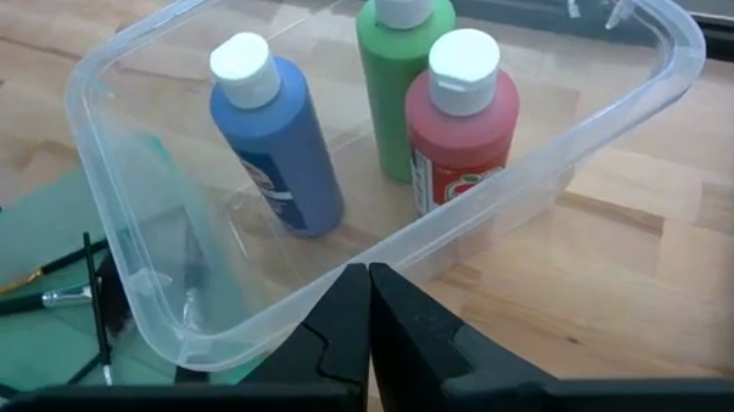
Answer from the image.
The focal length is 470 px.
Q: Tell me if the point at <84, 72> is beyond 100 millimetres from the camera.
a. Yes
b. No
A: a
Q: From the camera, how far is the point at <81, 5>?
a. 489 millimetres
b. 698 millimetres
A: a
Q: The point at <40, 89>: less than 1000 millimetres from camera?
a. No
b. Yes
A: b
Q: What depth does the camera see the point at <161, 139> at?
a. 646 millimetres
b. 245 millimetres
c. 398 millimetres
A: c
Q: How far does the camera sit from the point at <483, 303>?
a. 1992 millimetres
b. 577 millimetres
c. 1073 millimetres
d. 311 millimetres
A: d
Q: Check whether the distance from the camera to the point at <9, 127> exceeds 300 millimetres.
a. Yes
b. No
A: a
